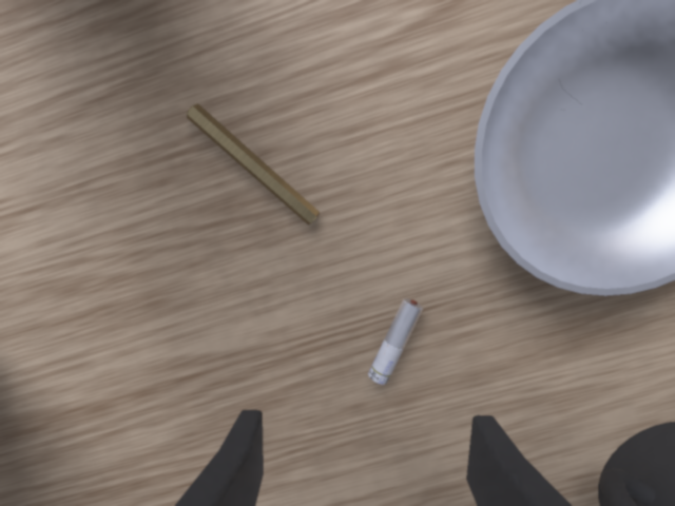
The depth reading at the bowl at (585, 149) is 19.0 cm.
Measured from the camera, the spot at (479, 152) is 16.8 cm away.
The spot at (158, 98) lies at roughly 19.2 cm from the camera.
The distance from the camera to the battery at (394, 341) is 20.5 cm.
